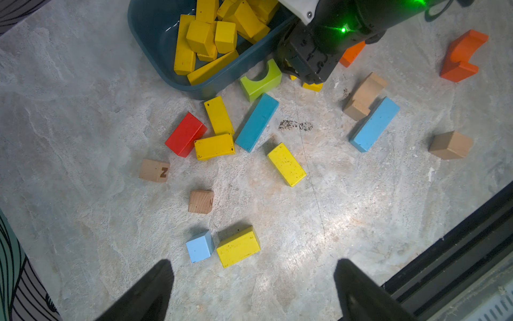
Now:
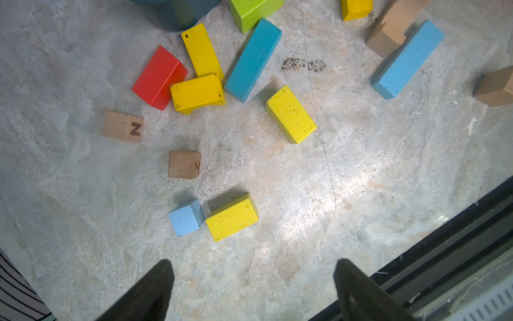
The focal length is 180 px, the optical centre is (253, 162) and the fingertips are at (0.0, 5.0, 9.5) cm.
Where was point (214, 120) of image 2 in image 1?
[226, 166]
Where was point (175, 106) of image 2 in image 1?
[197, 156]
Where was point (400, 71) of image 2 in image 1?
[369, 132]
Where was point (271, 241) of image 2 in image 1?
[271, 269]
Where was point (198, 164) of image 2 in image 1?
[211, 201]
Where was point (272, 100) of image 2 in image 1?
[271, 153]
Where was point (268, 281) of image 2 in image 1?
[268, 307]
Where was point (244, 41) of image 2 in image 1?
[251, 107]
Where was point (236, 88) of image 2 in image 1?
[244, 142]
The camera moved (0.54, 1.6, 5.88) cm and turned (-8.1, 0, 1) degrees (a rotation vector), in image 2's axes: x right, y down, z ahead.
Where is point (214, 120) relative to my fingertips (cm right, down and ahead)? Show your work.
Match in image 1: (226, 166)
Lens distortion: small, but non-square pixels can throw off triangulation
Estimated depth ~ 23.5 cm
Right of the camera ~ -5.1 cm
Down from the camera ~ -5.0 cm
From the fingertips = (right, down, depth) - fingertips = (-5.1, -5.0, 23.5) - (0.0, 5.0, 9.5) = (-5.1, -10.0, 14.0) cm
Is that point where the fingertips would close? no
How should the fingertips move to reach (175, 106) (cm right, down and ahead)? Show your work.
Match in image 1: (197, 156)
Lens distortion: small, but non-square pixels can throw off triangulation
Estimated depth ~ 20.6 cm
Right of the camera ~ -8.9 cm
Down from the camera ~ -6.0 cm
From the fingertips = (right, down, depth) - fingertips = (-8.9, -6.0, 20.6) - (0.0, 5.0, 9.5) = (-8.9, -11.0, 11.1) cm
Is that point where the fingertips would close? no
